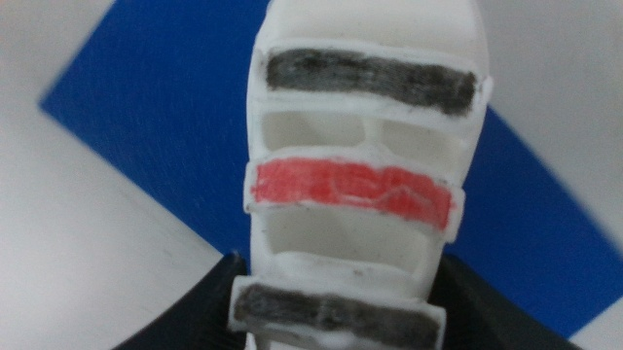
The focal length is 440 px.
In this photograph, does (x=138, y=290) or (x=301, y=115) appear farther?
(x=138, y=290)

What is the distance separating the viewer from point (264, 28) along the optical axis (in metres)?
0.091

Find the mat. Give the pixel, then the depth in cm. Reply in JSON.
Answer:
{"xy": [146, 107], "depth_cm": 14.7}

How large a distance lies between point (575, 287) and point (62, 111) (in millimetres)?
189

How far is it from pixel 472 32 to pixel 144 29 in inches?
4.00

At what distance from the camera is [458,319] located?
0.316 ft

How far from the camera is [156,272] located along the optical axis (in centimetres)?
16.1

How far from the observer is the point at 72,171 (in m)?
0.153

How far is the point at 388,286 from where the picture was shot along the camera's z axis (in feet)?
0.267

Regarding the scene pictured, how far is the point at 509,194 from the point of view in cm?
15.1

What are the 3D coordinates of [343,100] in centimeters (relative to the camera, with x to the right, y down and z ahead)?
(0.7, -1.4, 8.3)

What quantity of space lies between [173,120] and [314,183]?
0.084 meters

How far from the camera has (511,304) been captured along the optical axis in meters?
0.090

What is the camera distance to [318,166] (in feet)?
0.264

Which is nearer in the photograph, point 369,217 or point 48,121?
point 369,217

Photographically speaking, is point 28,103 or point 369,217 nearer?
point 369,217

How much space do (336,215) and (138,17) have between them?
10.1cm

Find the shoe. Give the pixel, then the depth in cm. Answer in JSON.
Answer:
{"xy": [360, 180], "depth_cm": 8.0}

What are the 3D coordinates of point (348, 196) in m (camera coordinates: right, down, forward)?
(0.008, 0.004, 0.080)
